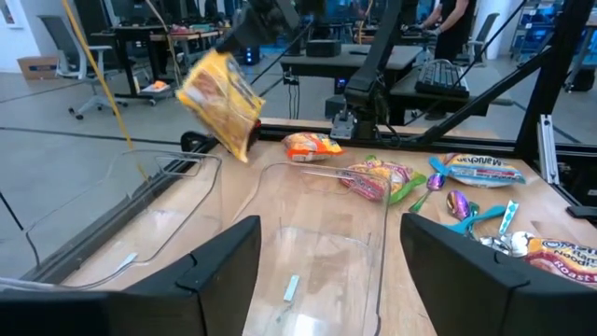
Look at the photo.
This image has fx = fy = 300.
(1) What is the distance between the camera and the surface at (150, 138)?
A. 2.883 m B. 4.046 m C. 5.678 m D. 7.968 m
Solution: A
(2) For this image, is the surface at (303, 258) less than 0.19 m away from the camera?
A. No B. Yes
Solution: A
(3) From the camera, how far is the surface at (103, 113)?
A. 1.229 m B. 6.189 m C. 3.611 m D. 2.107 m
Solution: C
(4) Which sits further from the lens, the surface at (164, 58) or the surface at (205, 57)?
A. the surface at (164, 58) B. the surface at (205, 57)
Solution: A
